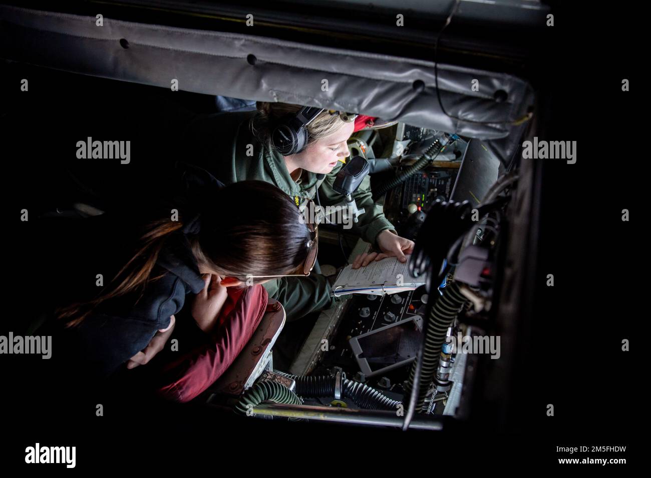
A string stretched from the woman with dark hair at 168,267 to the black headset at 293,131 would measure 1.5ft.
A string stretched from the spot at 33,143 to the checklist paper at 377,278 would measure 3.7ft.
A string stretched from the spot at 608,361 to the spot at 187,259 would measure 2.7ft.
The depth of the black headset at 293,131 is 4.0ft.
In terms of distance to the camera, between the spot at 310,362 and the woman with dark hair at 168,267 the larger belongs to the spot at 310,362.
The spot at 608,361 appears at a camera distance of 2.2ft.
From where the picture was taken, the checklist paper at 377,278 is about 4.2ft away.
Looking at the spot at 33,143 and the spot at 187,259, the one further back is the spot at 33,143.
